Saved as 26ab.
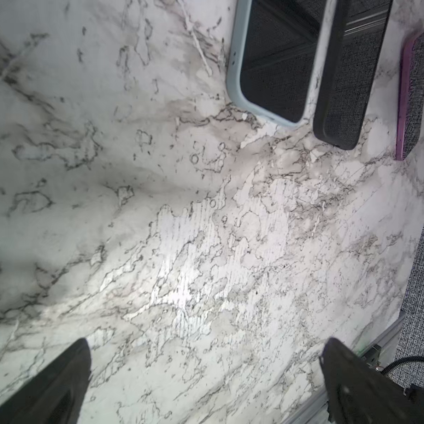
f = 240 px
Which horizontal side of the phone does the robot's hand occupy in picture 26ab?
Left
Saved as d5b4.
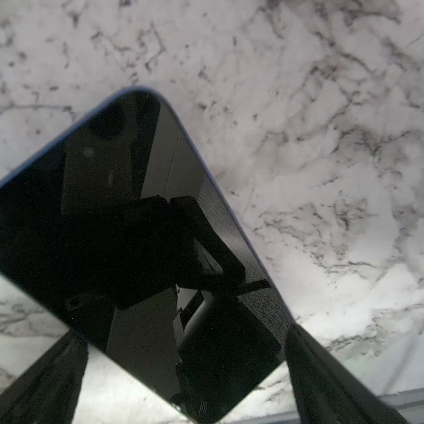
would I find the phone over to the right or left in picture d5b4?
Left
